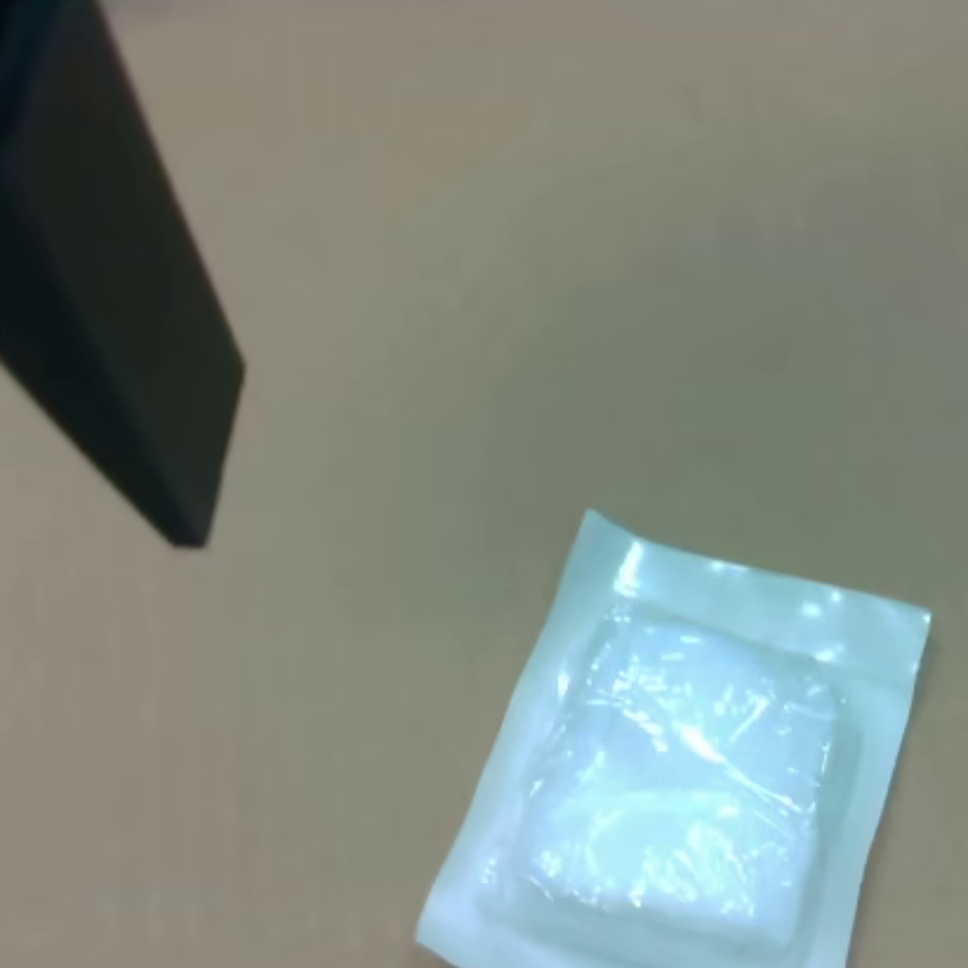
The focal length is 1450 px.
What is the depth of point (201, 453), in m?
0.111
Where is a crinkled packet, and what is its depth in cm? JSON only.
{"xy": [681, 792], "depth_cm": 23.4}
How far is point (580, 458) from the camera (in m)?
0.292
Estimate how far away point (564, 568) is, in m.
0.280
